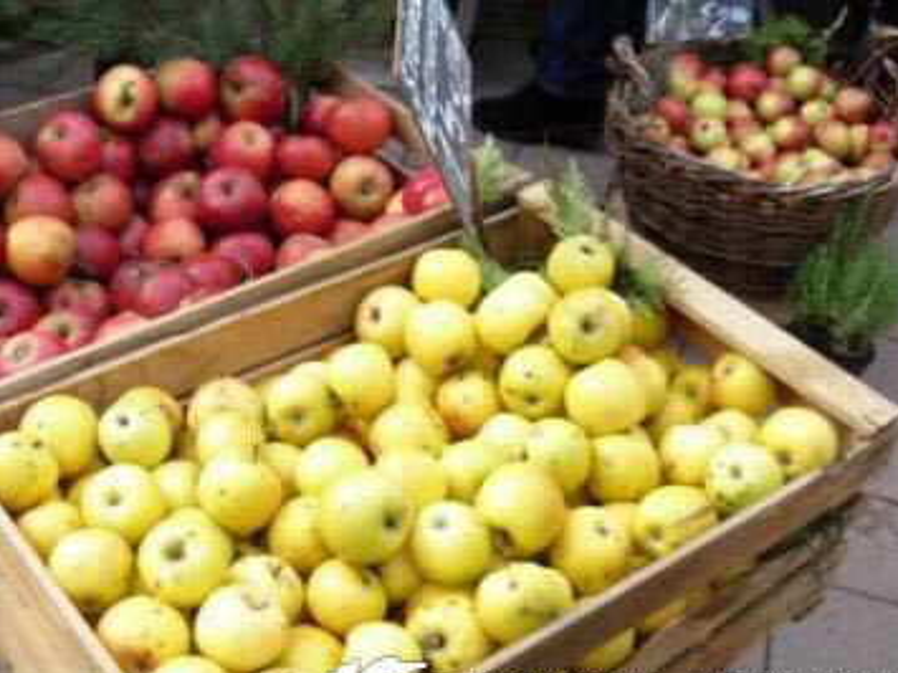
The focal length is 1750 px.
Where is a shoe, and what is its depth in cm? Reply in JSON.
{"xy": [542, 117], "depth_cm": 251.0}
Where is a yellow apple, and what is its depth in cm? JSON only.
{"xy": [522, 600], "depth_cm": 119.0}
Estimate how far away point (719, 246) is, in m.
1.77
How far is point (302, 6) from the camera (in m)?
1.68
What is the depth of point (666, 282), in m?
1.42
